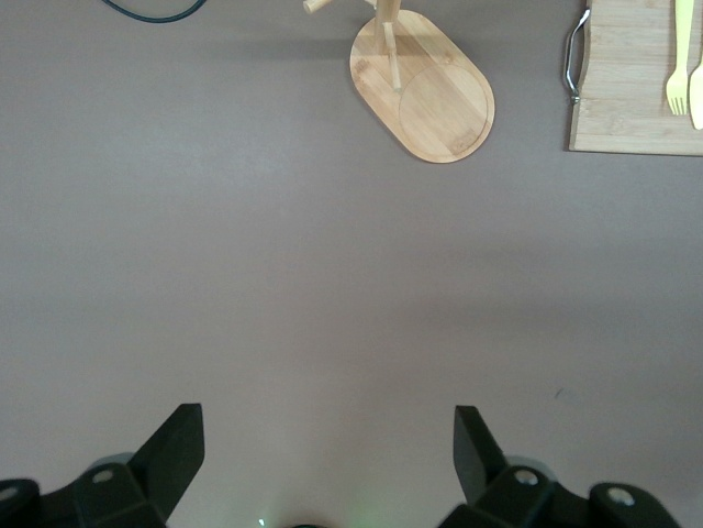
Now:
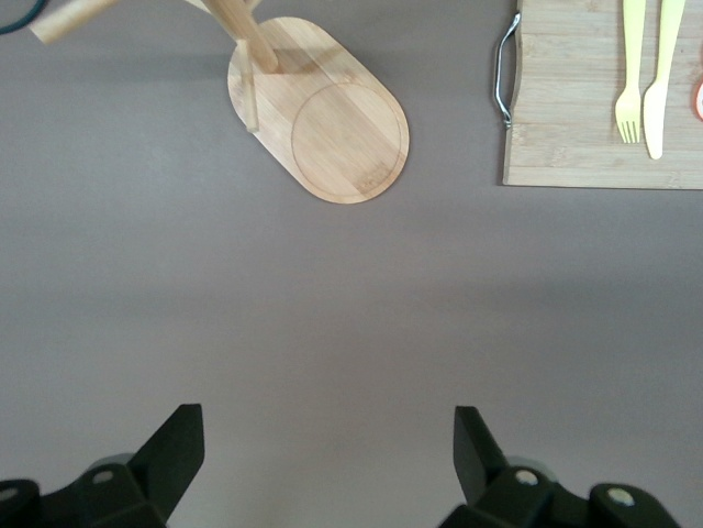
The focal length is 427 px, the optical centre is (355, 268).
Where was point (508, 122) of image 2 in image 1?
[575, 98]
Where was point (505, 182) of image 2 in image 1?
[572, 147]
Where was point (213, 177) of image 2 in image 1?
[331, 139]
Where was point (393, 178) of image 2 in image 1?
[480, 142]
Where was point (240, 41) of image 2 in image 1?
[387, 23]
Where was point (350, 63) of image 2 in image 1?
[450, 47]
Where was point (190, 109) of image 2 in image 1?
[316, 83]
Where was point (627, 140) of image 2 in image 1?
[676, 113]
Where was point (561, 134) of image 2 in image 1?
[620, 108]
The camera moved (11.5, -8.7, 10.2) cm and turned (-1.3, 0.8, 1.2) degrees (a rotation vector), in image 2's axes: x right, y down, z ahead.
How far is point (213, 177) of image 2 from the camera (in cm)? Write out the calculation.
Same point in image 1: (331, 139)
Lens distortion: small
Corrected for the turn = (331, 139) rotated by (1.3, -0.8, -1.2) degrees = (322, 129)
Disparity in x = 322 - 213 = 109 px
Pixels from centre = 322 - 355 = -33 px
Depth = (focal length * move right - pixels from centre * move ahead) / disparity = (427 * 11.5 - (-33) * 10.2) / 109 = (4910.5 - (-336.6)) / 109 = 5247.1 / 109 = 48.1 cm
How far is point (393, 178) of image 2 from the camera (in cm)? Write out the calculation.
Same point in image 1: (480, 142)
Lens distortion: small
Corrected for the turn = (480, 142) rotated by (1.3, -0.8, -1.2) degrees = (472, 129)
Disparity in x = 472 - 393 = 79 px
Pixels from centre = 472 - 355 = 117 px
Depth = (focal length * move right - pixels from centre * move ahead) / disparity = (427 * 11.5 - 117 * 10.2) / 79 = (4910.5 - 1193.4) / 79 = 3717.1 / 79 = 47.1 cm
